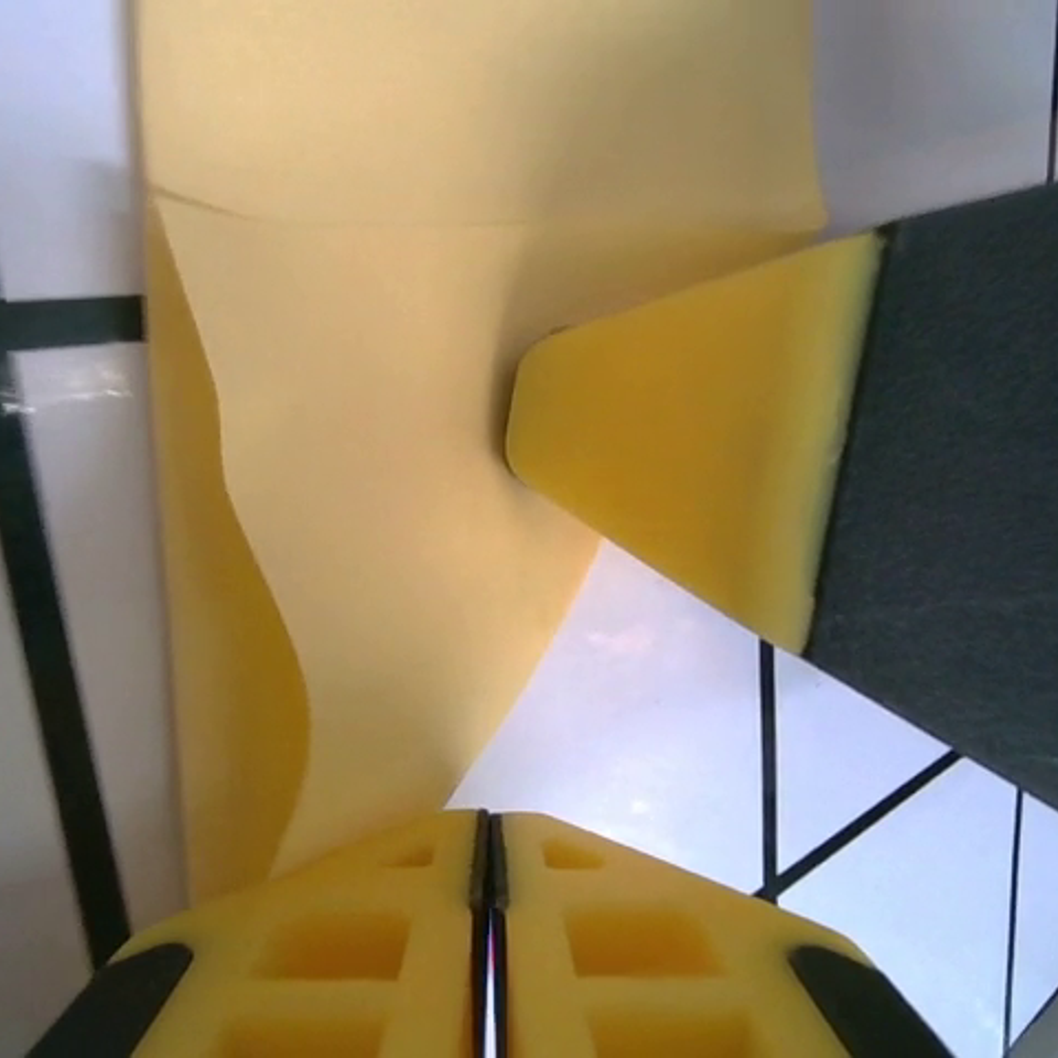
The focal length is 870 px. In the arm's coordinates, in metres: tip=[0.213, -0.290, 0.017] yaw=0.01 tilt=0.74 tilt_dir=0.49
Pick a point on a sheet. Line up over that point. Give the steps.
Sheet: pixel (417, 419)
Where the gripper would land: (439, 819)
Offset right in the image ≈ -0.003 m
Offset up in the image ≈ 0.046 m
Image right, in the arm's axes = (cos(yaw), sin(yaw)) = (cos(0.01), sin(0.01)) = (1.000, 0.010)
Image up, in the arm's axes = (-sin(yaw), cos(yaw)) = (-0.010, 1.000)
Move = offset right · image right + offset up · image up = -0.003 · (1.000, 0.010) + 0.046 · (-0.010, 1.000) = (-0.003, 0.046) m
New position = tip + move = (0.213, -0.290) + (-0.003, 0.046) = (0.210, -0.244) m
Length of the move = √((-0.003)² + 0.046²) = 0.046 m
Lined up before moving (within 0.02 m)? 0.046 ≥ 0.02, so no
